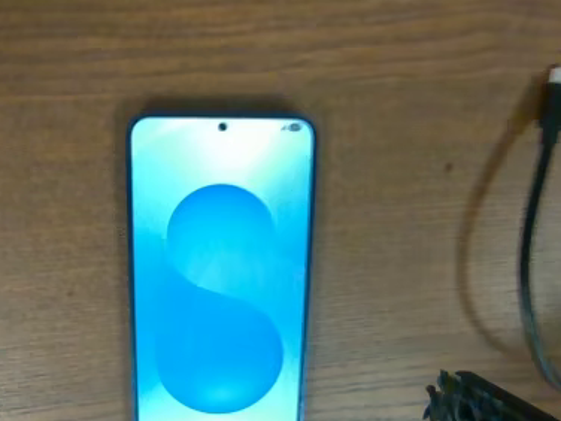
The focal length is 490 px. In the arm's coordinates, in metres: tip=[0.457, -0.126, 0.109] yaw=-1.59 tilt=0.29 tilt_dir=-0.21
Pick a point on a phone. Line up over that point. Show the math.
Phone: pixel (218, 167)
Going straight down, the gripper lands at: (205, 258)
Error right in the picture ~ 0.005 m
Error up in the picture ~ 0.037 m
Picture right, in the arm's axes = (cos(yaw), sin(yaw)) = (cos(-1.59), sin(-1.59)) = (-0.019, -1.000)
Picture up, in the arm's axes = (-sin(yaw), cos(yaw)) = (1.000, -0.019)
Move = error right * picture right + error up * picture up = 0.005 * (-0.019, -1.000) + 0.037 * (1.000, -0.019) = (0.037, -0.006) m
Target = tip + move = (0.457, -0.126) + (0.037, -0.006) = (0.494, -0.132) m
Distance to move = sqrt(0.037**2 + (-0.006)**2) = 0.037 m
Lined up before moving (within 0.02 m)? 0.037 >= 0.02, so no
